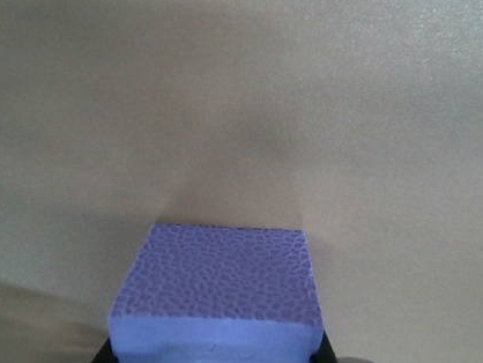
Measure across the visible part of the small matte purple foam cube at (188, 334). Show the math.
Real size ~ 5.7 cm
Edge pixels: (110, 334), (321, 334)
Apparent size = 321 - 110 = 211 px
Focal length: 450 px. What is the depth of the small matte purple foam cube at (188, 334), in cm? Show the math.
Distance = focal length * real size / apparent size = 450 * 5.7 / 211 = 12.2 cm
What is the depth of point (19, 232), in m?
0.179
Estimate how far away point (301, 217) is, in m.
0.174
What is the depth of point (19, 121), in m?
0.164
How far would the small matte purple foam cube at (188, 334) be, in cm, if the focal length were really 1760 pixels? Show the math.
Distance = focal length * real size / apparent size = 1760 * 5.7 / 211 = 47.5 cm
